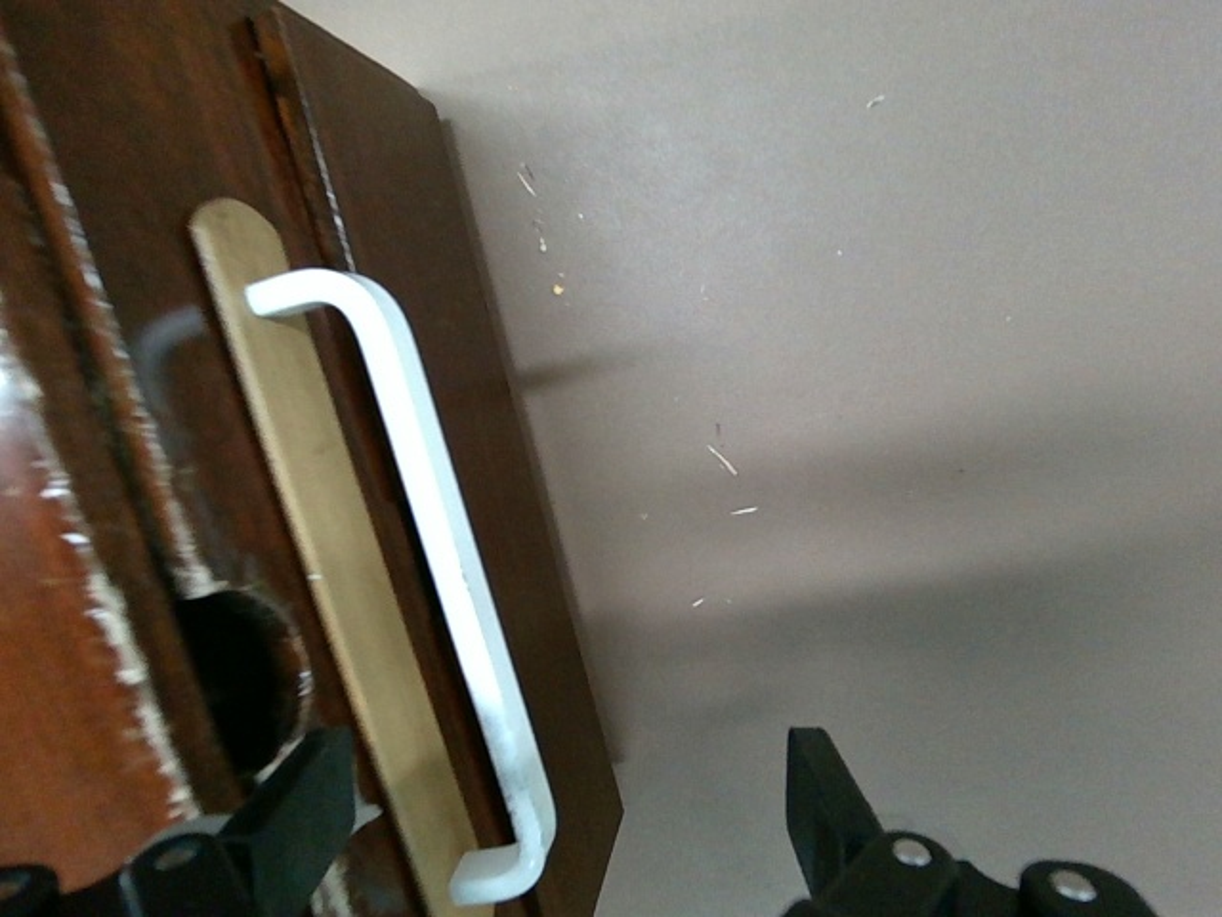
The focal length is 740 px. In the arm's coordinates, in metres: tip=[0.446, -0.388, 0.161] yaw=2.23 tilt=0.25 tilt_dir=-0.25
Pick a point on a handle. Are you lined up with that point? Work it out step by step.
Handle: pixel (443, 554)
Going straight down, the gripper lands at: (669, 515)
Offset right in the picture ≈ -0.035 m
Offset up in the picture ≈ 0.036 m, ignoring height (the point only appears below the landing spot because of the viewpoint)
Picture right, in the arm's axes = (cos(yaw), sin(yaw)) = (cos(2.23), sin(2.23)) = (-0.612, 0.790)
Picture up, in the arm's axes = (-sin(yaw), cos(yaw)) = (-0.790, -0.612)
Move = offset right × picture right + offset up × picture up = -0.035 × (-0.612, 0.790) + 0.036 × (-0.790, -0.612) = (-0.007, -0.050) m
Goal = tip + move = (0.446, -0.388) + (-0.007, -0.050) = (0.439, -0.438) m
Length of the move = √((-0.007)² + (-0.050)²) = 0.050 m
Lined up (within 0.02 m)? 0.050 ≥ 0.02, so no
